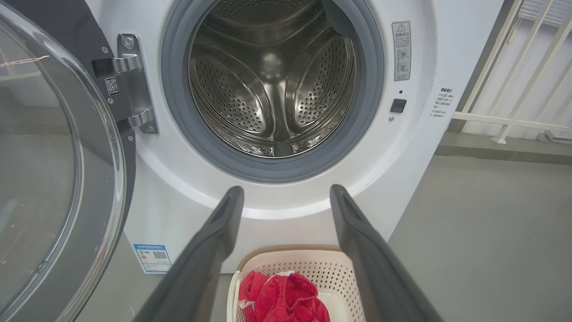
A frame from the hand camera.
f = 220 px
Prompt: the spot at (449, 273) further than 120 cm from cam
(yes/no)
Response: No.

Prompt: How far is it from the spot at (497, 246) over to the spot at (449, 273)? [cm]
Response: 32.0

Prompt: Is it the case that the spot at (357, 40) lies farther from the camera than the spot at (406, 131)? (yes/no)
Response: No.

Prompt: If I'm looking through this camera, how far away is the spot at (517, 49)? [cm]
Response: 111.3

